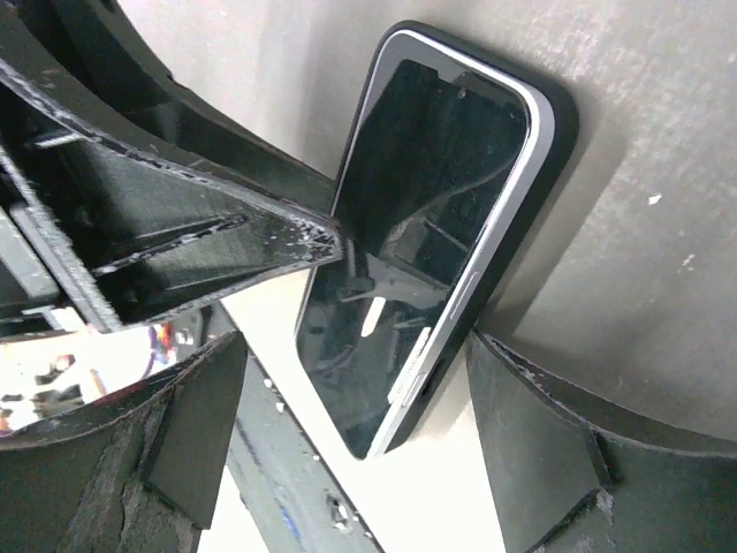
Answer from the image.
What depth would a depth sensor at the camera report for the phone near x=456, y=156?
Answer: ~12.9 centimeters
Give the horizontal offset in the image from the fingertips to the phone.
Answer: right by 2.9 centimeters
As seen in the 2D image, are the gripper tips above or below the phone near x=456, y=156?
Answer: below
